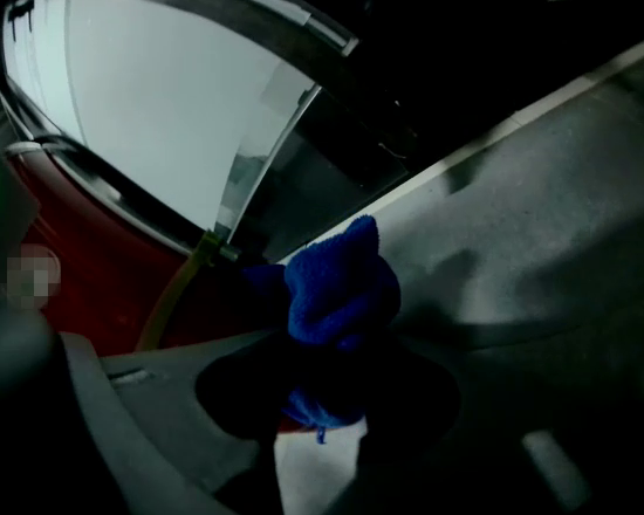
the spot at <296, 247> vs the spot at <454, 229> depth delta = 325 mm
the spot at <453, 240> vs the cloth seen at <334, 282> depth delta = 52 mm
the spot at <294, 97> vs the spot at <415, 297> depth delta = 30 mm
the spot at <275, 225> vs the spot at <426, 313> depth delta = 267 mm
